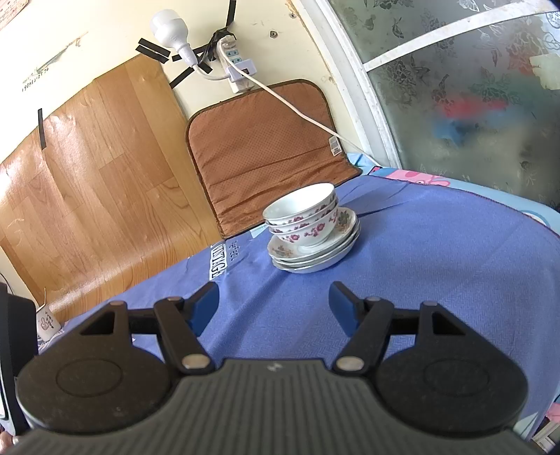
If I'm looking through this camera, how far away is point x=308, y=282? [centimeters] Return JSON.
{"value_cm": 28.1}

What's the camera's distance to point x=293, y=21? [centimeters] Return JSON.
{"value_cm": 57.6}

For this image, determine the depth of point x=65, y=118. [centimeters] Return JSON.
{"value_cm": 49.6}

is point x=467, y=320 behind point x=193, y=146 depth-wise
Return JSON.
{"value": false}

For this image, determine the depth of point x=182, y=82. [centimeters] Return JSON.
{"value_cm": 56.1}

Say the depth of point x=353, y=186. [centimeters] Return JSON.
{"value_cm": 50.5}

